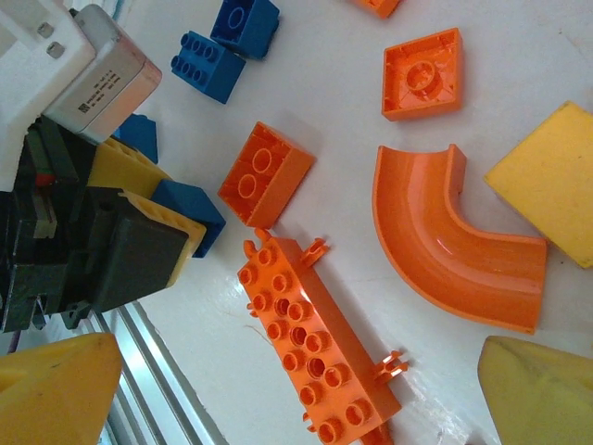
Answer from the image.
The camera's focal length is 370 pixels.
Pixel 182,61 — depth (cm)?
Estimated at 25.0 centimetres.
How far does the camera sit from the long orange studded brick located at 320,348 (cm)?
The depth is 15.6 centimetres.
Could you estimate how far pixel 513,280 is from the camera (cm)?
The depth is 12.9 centimetres.
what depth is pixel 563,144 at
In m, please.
About 0.105 metres from the camera.
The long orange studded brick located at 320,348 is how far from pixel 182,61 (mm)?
It comes to 210 millimetres.
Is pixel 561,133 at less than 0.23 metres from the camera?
Yes
